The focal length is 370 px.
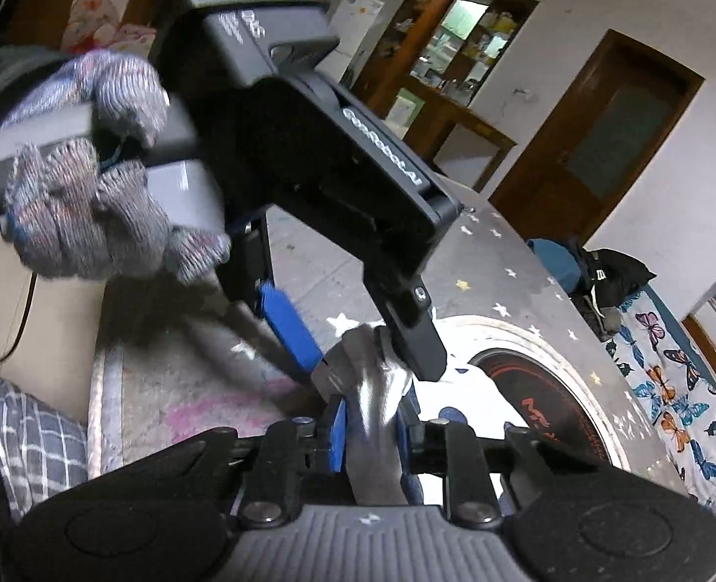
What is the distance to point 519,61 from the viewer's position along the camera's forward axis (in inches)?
93.70

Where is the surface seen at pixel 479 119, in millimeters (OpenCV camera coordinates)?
(820, -1193, 2245)

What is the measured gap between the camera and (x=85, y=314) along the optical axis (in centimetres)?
87.2

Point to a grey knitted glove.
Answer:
(89, 212)

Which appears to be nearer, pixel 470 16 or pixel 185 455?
pixel 185 455

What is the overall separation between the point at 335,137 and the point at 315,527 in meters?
0.099

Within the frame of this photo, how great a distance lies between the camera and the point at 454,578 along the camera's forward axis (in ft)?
0.128

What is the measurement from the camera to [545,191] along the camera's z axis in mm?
2326

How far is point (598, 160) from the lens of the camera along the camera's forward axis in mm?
1991

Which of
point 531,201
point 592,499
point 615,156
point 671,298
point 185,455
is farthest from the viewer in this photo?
point 531,201

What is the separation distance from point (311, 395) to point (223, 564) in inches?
6.76

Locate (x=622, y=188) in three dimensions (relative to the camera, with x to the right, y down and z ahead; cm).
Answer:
(160.8, -66.4, 176.5)

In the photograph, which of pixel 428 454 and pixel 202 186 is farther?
pixel 202 186

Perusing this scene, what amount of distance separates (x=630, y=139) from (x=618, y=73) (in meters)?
0.614

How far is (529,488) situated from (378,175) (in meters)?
0.090

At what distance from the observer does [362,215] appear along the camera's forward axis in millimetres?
118

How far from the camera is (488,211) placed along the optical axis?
2.336ft

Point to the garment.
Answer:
(375, 409)

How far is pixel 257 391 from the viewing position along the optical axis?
197mm
